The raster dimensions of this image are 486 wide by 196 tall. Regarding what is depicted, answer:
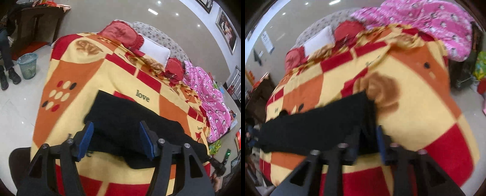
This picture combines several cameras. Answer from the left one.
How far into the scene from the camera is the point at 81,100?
0.200m

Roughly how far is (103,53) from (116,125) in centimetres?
28.8

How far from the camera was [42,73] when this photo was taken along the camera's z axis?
0.857 m

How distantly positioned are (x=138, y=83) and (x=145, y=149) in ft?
0.894

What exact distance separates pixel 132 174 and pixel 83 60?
42.7 centimetres

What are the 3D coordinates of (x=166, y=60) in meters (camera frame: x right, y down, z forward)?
(0.512, -0.394, 0.784)

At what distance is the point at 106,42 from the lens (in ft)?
2.086

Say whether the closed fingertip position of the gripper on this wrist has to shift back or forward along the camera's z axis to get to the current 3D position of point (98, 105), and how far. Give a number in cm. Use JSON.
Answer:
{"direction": "forward", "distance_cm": 5.2}

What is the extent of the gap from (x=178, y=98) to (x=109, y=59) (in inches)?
14.17

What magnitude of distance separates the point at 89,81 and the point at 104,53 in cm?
16.1

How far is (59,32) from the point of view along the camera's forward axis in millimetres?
1103

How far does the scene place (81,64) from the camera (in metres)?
0.354

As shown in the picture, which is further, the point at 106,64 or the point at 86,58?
the point at 86,58

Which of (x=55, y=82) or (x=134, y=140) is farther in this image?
(x=55, y=82)

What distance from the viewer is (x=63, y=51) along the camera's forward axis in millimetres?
383

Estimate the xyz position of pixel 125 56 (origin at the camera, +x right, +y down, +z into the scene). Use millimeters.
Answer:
(77, -330, 664)

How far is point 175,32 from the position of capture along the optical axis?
77.9 cm

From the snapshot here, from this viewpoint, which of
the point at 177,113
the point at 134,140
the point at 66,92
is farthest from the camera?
the point at 177,113

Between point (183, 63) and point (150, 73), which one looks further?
point (183, 63)

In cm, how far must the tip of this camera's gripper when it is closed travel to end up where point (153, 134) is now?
6.0

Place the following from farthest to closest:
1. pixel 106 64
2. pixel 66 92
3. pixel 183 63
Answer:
pixel 183 63
pixel 106 64
pixel 66 92

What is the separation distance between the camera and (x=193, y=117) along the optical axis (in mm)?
408

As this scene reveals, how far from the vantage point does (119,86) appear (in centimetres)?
29.2

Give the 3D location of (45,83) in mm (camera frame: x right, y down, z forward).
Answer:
(-317, -70, 325)

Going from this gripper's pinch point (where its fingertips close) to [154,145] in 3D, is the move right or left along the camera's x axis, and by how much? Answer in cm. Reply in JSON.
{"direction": "right", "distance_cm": 3.4}

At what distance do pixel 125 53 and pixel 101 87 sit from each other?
1.809ft

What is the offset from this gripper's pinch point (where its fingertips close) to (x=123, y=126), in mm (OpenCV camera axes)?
(14, 15, 32)
